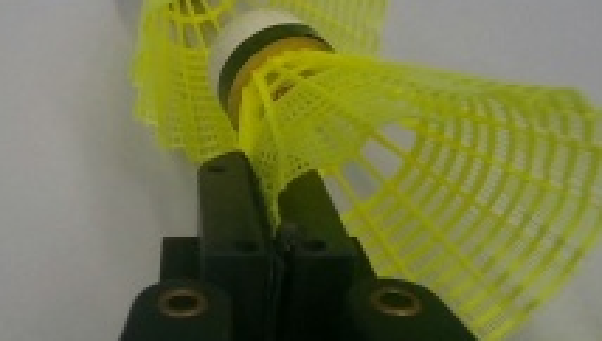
Q1. Kindly provide the distance between the surface at (94,207) and the surface at (46,286).
A1. about 23 millimeters

Q2. what's the real distance the surface at (7,283) to the surface at (91,246)
A2. about 22 millimeters

Q3. How far into the scene is the surface at (46,286), counting from the camera?
A3. about 137 millimeters

Q4. Work out which of the surface at (7,283) and the surface at (181,125) is closer to the camera.
A4. the surface at (7,283)

Q5. More than 80 millimeters between the camera and the surface at (91,246)? (Y/N)
A5. Y

